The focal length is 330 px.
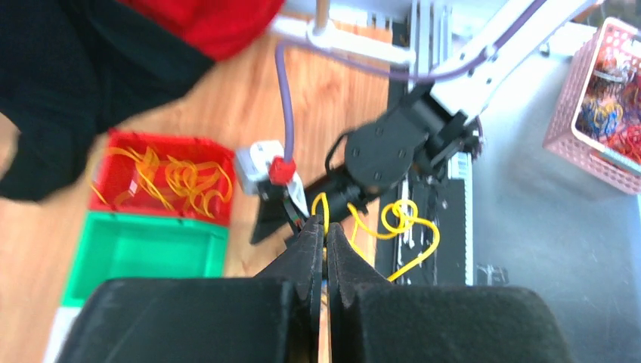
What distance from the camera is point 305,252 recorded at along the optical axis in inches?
3.93

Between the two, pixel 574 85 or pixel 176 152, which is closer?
pixel 176 152

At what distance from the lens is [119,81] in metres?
0.537

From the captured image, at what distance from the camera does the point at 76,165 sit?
19.49 inches

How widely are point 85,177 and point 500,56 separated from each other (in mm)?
598

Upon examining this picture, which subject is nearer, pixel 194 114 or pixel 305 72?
pixel 194 114

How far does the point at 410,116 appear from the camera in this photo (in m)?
0.335

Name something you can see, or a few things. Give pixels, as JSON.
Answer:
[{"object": "yellow cable", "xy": [401, 228]}]

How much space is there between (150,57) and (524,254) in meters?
0.705

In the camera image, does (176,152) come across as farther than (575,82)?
No

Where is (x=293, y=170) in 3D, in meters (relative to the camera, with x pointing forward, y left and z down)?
(0.282, 0.028, -0.012)

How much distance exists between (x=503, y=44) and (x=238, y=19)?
41.7 centimetres

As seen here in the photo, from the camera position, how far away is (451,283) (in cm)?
53.4

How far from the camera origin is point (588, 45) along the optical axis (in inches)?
25.81

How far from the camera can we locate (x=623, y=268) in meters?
0.577

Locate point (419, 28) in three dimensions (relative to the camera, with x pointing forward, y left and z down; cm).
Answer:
(68.3, -19.6, -32.9)

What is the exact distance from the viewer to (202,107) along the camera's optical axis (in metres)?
0.578

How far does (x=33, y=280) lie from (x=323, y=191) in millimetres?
462
